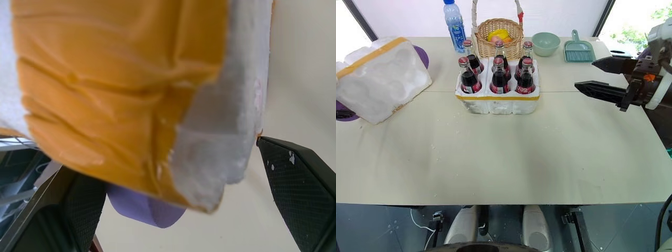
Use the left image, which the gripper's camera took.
Say which is nearer to the lens: the surface at x=276, y=151 or the taped box at pixel x=157, y=94. taped box at pixel x=157, y=94
What distance separates the surface at x=97, y=185 from the camera, in cm? Round it. Number only. 8
Is the surface at x=59, y=240 nearer to the camera than the surface at x=118, y=201, or the other way round? surface at x=59, y=240
What distance separates the surface at x=218, y=74 from the camera, in cm? Round it. Number only. 7
